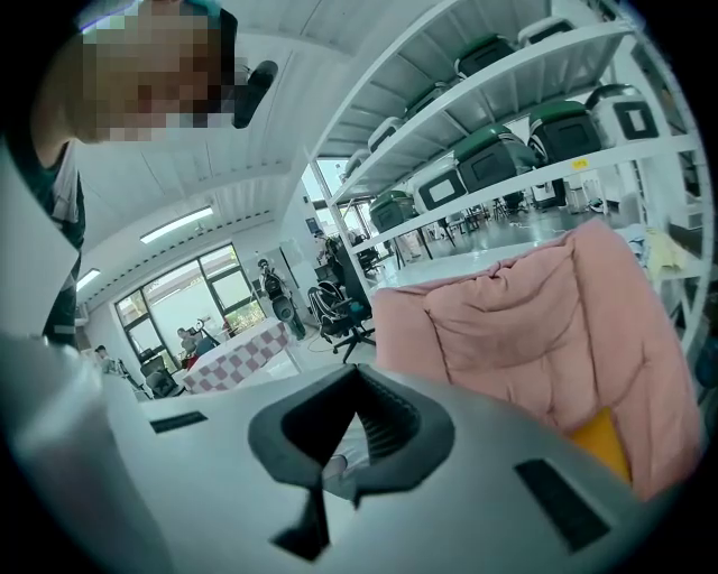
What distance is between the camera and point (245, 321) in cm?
387.2

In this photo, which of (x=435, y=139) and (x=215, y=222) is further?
(x=215, y=222)

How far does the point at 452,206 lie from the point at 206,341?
3800mm

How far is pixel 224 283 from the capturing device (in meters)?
3.698

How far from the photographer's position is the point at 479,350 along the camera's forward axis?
0.982 feet

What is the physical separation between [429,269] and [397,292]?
0.937 metres

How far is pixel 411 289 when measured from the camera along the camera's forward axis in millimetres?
416

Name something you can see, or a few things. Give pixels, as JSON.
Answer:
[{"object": "seat", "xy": [539, 326]}]

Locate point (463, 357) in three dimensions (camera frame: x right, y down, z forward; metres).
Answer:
(0.227, 0.157, 0.316)

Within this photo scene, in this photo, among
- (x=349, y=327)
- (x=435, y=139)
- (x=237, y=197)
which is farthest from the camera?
(x=237, y=197)

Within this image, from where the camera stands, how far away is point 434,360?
0.338 m

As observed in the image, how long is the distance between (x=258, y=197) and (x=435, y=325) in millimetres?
4213

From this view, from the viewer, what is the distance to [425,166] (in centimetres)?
111.4

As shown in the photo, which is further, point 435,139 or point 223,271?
point 223,271

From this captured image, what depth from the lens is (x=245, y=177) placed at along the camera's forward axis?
82.55 inches

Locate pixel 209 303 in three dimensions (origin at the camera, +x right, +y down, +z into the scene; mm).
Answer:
(-3728, 466, 3402)

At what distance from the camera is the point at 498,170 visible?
0.479m

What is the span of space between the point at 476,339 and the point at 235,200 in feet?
13.456
